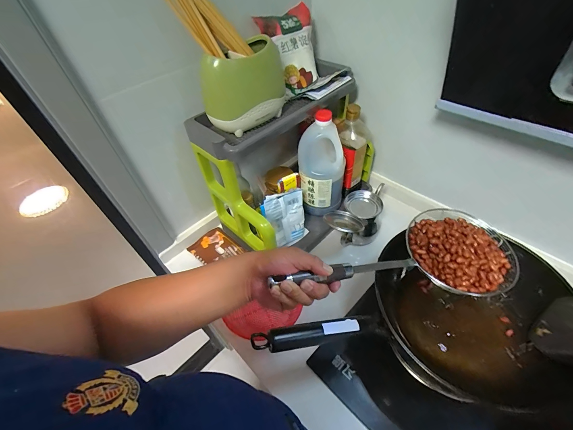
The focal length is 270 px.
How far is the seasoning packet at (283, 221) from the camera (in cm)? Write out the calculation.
Edge pixels: (278, 193), (291, 245)
True size ≈ 13.4 cm
Apparent size = √((291 - 278)² + (245 - 193)²) = 54 px
Distance from the camera = focal length · true size / apparent size = 270 · 13.4 / 54 = 67.0 cm
